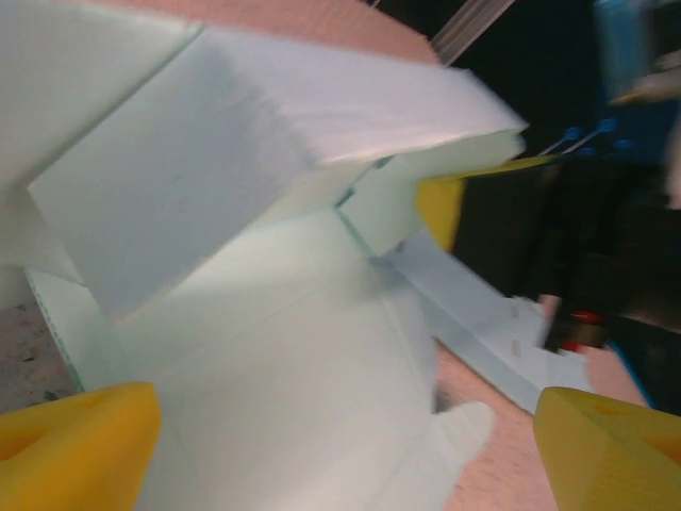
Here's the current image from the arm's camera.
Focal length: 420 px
Question: Is the gripper's aim off the paper box at <266, 351> by no more than 0.03 meters? Write 1 for yes and 0 for no.
Answer: 0

Question: Measured only along the gripper's pointing direction, how far away from the fingertips is the paper box at <266, 351>, in meters?
Answer: 0.083

